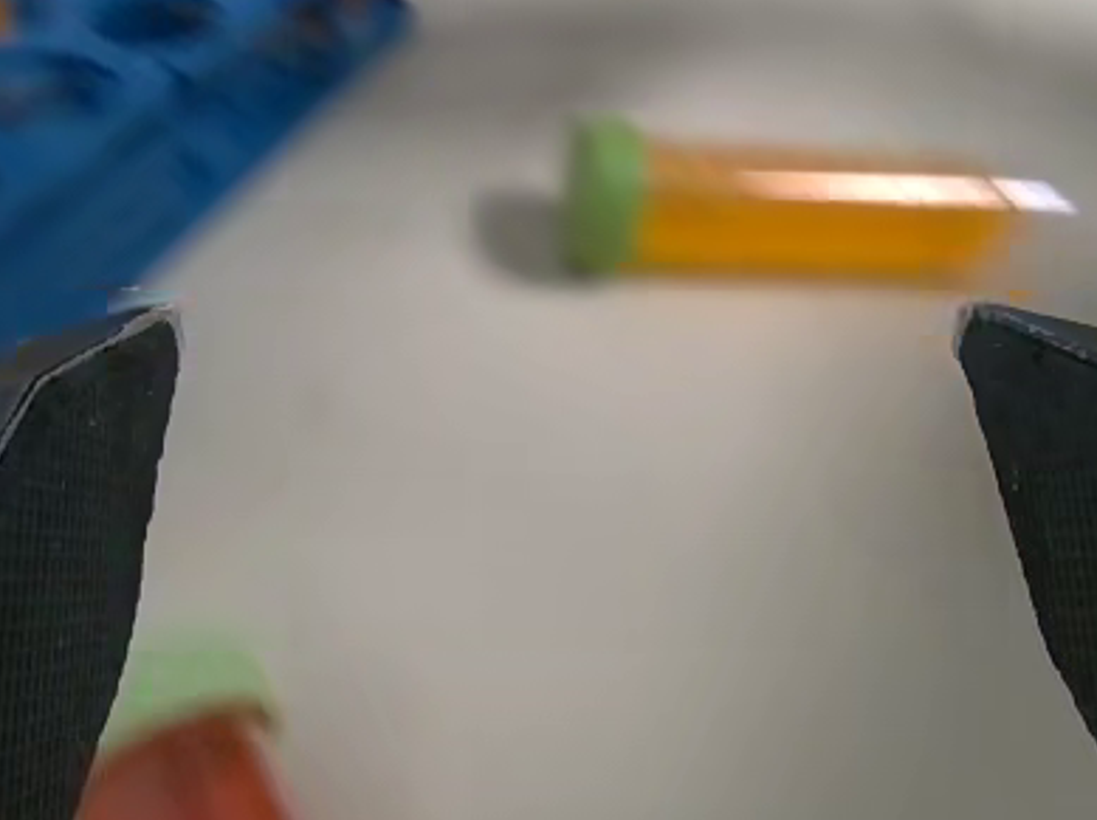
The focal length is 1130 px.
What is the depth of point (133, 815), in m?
0.135
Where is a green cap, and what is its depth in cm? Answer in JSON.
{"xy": [610, 162], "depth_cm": 23.9}
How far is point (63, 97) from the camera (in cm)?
22.1
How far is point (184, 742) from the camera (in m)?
0.140
